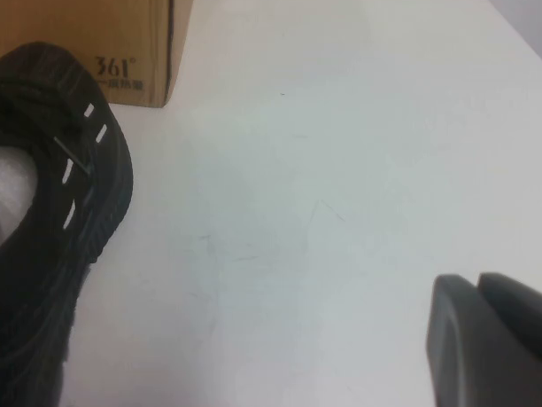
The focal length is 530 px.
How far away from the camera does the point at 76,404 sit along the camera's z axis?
20.3 centimetres

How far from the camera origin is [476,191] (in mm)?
338

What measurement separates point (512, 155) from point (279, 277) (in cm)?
20.8

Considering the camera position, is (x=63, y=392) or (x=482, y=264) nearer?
(x=63, y=392)

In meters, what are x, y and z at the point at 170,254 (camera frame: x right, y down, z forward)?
(-0.050, 0.025, 0.263)

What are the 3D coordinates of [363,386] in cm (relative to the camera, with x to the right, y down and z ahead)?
(3.9, 7.8, 22.7)

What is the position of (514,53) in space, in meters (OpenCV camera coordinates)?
(0.226, -0.139, 0.505)

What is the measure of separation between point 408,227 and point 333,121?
10.6 centimetres

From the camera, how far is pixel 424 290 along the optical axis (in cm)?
27.1

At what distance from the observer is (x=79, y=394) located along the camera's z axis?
0.678 ft

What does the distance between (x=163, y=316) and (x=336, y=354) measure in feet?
0.258

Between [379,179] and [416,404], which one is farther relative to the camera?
[379,179]

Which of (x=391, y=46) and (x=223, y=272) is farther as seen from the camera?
(x=391, y=46)

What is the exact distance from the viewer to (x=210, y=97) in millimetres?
377

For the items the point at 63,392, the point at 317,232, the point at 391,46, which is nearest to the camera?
the point at 63,392

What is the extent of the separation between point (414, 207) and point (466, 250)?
0.129 feet

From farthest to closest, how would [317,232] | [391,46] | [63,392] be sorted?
[391,46]
[317,232]
[63,392]

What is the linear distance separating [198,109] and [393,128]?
5.40 inches

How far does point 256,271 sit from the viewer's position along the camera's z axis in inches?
10.35

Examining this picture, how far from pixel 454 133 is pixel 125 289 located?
0.851ft

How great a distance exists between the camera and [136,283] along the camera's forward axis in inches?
9.72

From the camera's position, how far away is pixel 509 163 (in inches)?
14.42

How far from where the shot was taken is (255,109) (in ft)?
1.225
